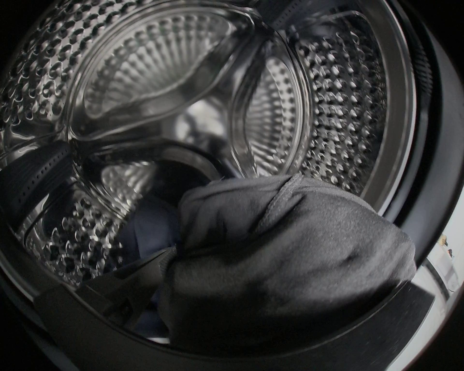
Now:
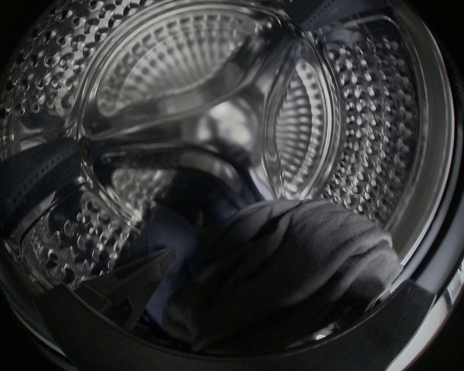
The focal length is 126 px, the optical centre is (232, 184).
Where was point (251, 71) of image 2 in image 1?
[223, 71]
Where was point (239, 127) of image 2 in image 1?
[214, 122]
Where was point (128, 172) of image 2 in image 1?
[115, 168]
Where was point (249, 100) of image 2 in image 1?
[221, 98]
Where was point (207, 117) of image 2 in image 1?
[185, 114]
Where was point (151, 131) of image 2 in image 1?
[135, 130]
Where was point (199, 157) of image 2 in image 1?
[178, 151]
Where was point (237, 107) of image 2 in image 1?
[211, 104]
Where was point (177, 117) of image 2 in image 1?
[158, 118]
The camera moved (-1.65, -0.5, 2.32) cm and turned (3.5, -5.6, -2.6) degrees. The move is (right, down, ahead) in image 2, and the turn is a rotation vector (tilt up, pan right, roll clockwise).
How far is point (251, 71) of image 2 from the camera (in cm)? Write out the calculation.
Match in image 1: (223, 71)
Lens distortion: too large to triangulate
Depth by eye ≈ 13.5 cm
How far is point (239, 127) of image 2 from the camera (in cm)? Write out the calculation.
Match in image 1: (214, 122)
Lens distortion: too large to triangulate
Depth by eye ≈ 16.6 cm
